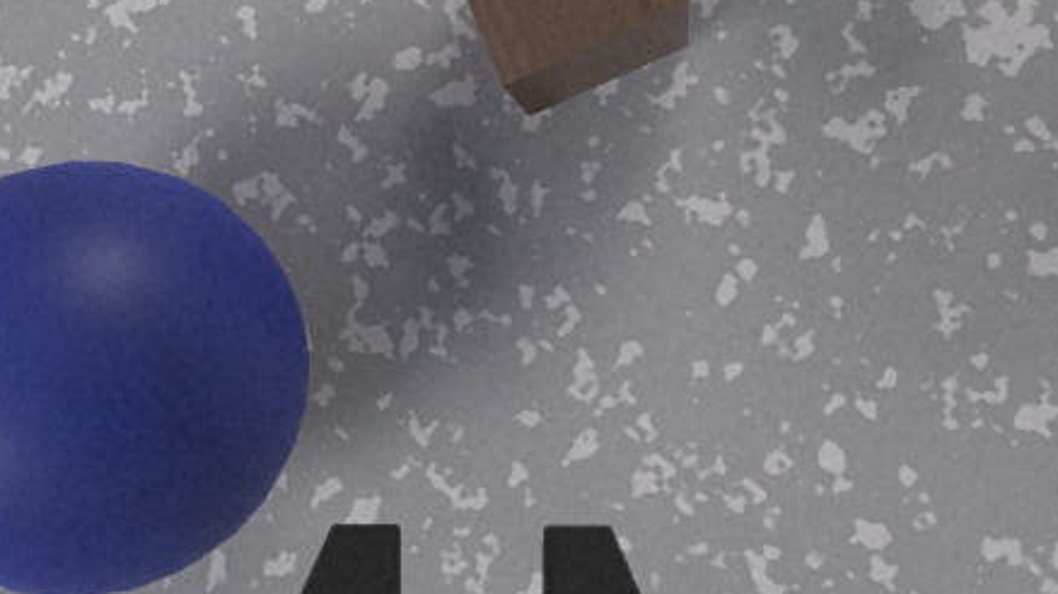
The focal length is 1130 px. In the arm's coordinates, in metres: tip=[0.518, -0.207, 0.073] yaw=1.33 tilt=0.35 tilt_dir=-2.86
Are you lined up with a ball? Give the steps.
Ball: at (80, 377)
Spot straight below the gripper: (541, 489)
Gap right in the image ≈ -0.052 m
Gap up in the image ≈ 0.023 m
Image right, in the arm's axes = (cos(yaw), sin(yaw)) = (cos(1.33), sin(1.33)) = (0.238, 0.971)
Image up, in the arm's axes = (-sin(yaw), cos(yaw)) = (-0.971, 0.238)
Move = gap right × image right + gap up × image up = -0.052 × (0.238, 0.971) + 0.023 × (-0.971, 0.238) = (-0.035, -0.045) m
Target = tip + move = (0.518, -0.207) + (-0.035, -0.045) = (0.483, -0.252) m
Length of the move = √((-0.035)² + (-0.045)²) = 0.057 m
Lined up (within 0.02 m)? 0.057 ≥ 0.02, so no
